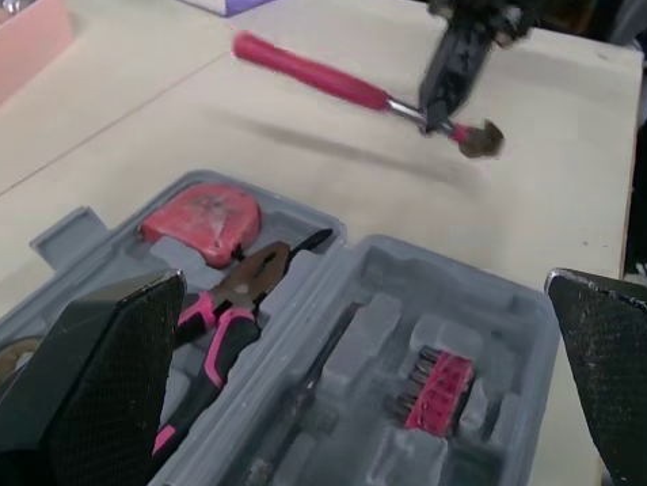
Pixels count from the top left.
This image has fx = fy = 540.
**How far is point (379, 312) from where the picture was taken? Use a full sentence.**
The z-distance from the camera to point (379, 312) is 284 mm.

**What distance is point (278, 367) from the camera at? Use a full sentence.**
Point (278, 367) lies at roughly 250 mm from the camera.

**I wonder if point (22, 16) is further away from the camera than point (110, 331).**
yes

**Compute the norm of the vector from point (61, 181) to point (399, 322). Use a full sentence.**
In the real scene, point (61, 181) and point (399, 322) are separated by 253 mm, point to point.

